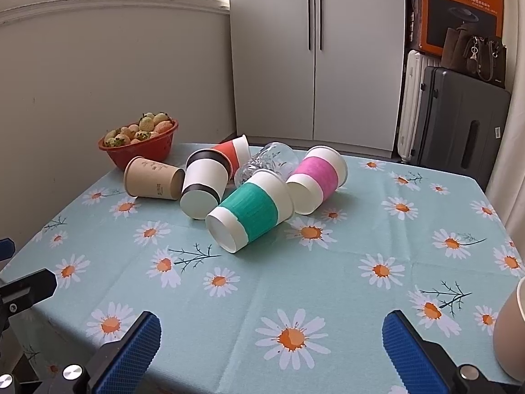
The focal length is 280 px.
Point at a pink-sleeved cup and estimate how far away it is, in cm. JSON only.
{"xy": [322, 171], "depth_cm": 37.1}
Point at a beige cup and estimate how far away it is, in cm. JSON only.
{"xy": [145, 177], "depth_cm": 40.2}
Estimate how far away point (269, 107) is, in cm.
159.3
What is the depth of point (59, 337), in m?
0.264
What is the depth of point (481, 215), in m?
0.381
